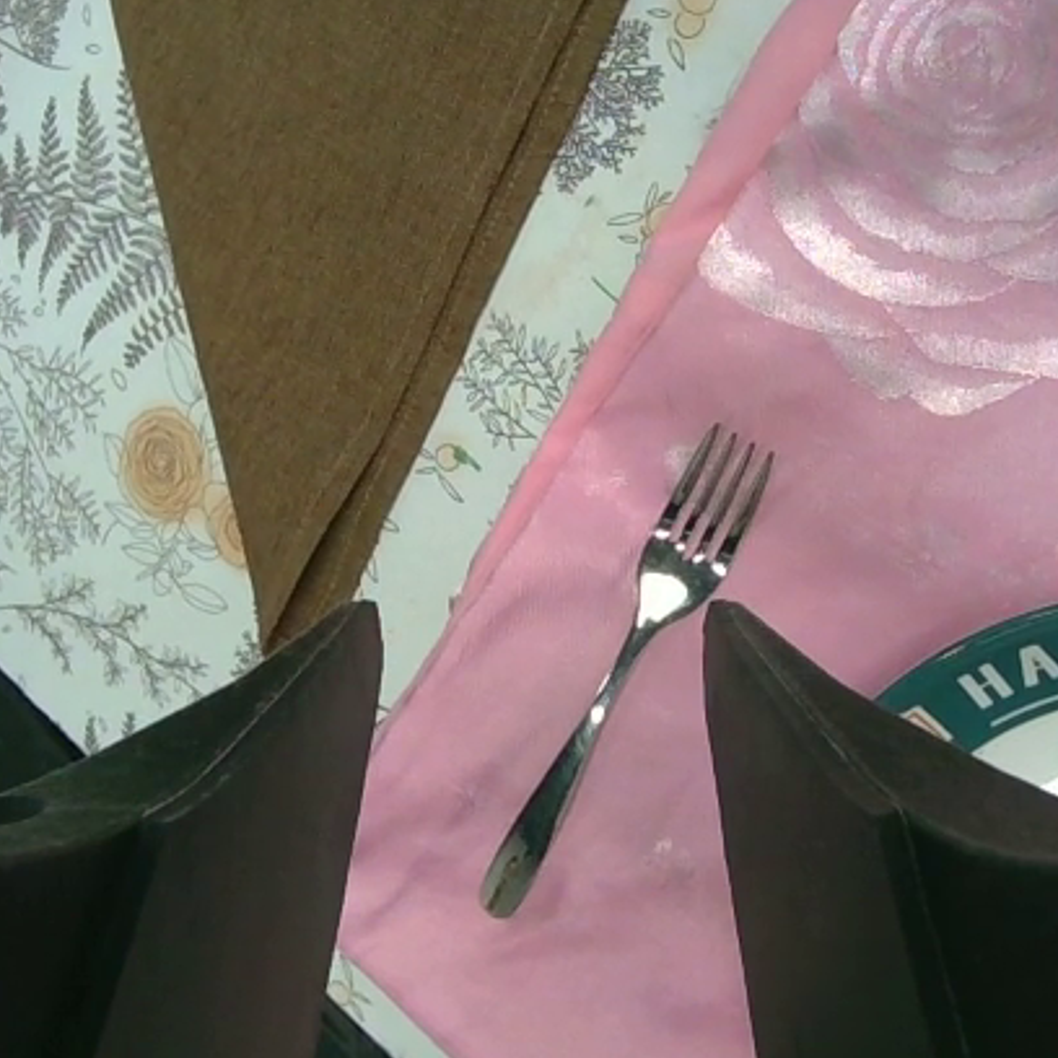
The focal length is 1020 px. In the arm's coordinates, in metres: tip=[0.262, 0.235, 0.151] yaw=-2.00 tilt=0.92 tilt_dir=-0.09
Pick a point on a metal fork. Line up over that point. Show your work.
Metal fork: at (691, 522)
Spot straight below the gripper: (744, 554)
Gap right in the image ≈ -0.014 m
Gap up in the image ≈ 0.009 m
Image right, in the arm's axes = (cos(yaw), sin(yaw)) = (cos(-2.00), sin(-2.00)) = (-0.416, -0.909)
Image up, in the arm's axes = (-sin(yaw), cos(yaw)) = (0.909, -0.416)
Move = gap right · image right + gap up · image up = -0.014 · (-0.416, -0.909) + 0.009 · (0.909, -0.416) = (0.014, 0.009) m
Target = tip + move = (0.262, 0.235) + (0.014, 0.009) = (0.276, 0.244) m
Distance to move = √(0.014² + 0.009²) = 0.017 m
Lined up before the move (within 0.02 m)? 0.017 < 0.02, so yes
